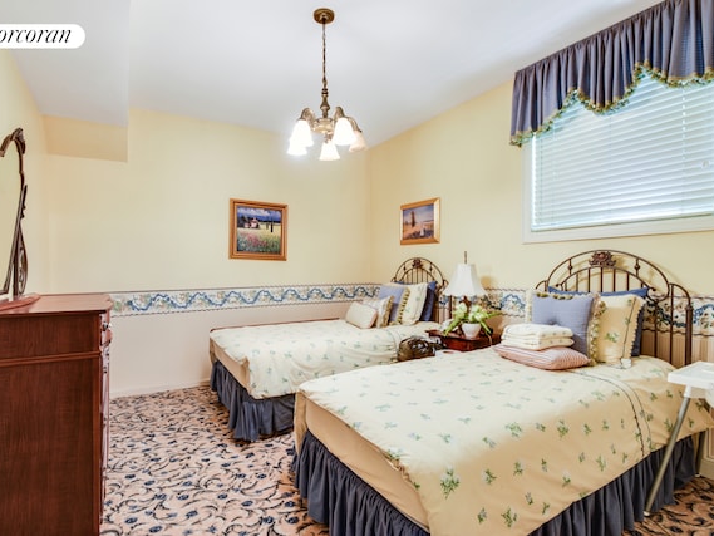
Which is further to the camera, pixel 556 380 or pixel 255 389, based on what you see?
pixel 255 389

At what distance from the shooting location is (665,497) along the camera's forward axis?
78.7 inches

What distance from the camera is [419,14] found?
2.40 m

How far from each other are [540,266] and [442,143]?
1.69m

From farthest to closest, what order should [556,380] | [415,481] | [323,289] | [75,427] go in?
[323,289], [556,380], [75,427], [415,481]

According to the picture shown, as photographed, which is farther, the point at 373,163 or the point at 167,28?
the point at 373,163

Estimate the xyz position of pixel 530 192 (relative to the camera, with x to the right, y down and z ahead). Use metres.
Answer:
(1.44, -0.63, 3.15)

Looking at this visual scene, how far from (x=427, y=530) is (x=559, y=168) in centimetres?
279

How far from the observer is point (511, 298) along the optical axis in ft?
10.8

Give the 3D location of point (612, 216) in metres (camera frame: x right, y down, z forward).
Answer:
(1.81, -0.36, 2.69)

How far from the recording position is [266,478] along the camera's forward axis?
224cm

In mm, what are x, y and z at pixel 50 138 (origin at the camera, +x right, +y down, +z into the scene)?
(-2593, -1094, 3126)

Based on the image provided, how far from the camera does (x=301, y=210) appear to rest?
455 centimetres

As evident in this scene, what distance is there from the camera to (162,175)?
12.4 ft

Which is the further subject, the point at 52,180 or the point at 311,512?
the point at 52,180

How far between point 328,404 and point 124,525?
1.19 meters

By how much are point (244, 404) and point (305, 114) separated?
82.0 inches

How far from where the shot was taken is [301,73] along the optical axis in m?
3.10

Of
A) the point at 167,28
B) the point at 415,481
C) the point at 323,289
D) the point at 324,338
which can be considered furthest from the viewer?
the point at 323,289

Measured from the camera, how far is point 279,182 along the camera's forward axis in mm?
4402

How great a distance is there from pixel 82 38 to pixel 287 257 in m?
2.82

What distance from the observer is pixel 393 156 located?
4697mm

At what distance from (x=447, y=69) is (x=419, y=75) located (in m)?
0.23
